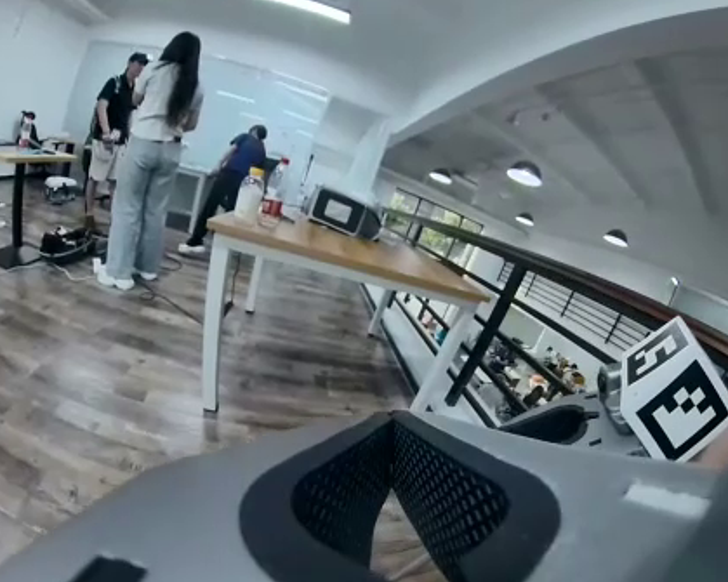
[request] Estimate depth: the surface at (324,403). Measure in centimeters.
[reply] 124.7 cm.
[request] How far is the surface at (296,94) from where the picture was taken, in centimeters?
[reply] 335.1 cm.
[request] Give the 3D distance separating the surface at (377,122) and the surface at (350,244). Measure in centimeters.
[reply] 394.9 cm.
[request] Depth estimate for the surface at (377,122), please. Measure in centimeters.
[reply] 394.7 cm.
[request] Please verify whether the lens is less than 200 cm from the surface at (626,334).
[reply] No.
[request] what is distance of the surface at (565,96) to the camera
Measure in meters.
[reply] 2.510 m.
